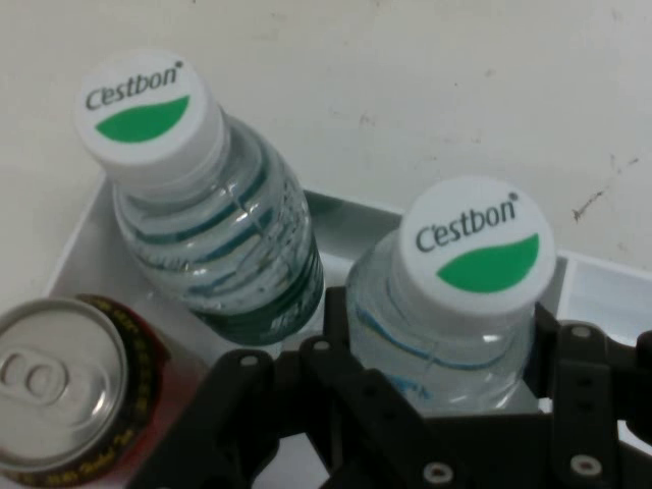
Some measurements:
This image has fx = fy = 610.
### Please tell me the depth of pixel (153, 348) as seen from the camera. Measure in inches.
8.0 in.

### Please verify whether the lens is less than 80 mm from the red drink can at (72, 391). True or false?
False

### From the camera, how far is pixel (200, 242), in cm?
Maybe 16.9 cm.

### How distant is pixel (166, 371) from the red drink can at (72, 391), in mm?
They're about 30 mm apart.

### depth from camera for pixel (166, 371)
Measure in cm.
Depth: 20.8 cm.

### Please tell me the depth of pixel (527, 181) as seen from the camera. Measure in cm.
It's about 32.2 cm away.

